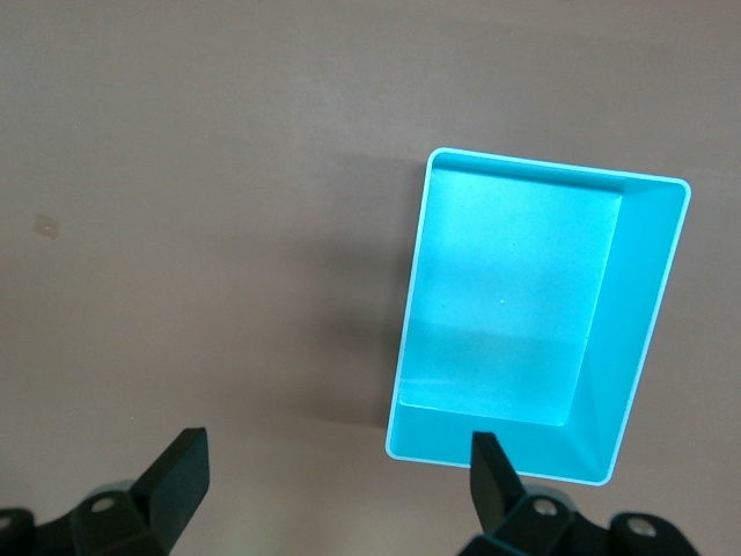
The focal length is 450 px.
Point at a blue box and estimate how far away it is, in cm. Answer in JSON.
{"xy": [541, 265], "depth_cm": 52.6}
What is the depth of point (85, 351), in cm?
56.8
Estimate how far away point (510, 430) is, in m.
0.549
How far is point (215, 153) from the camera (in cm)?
50.9
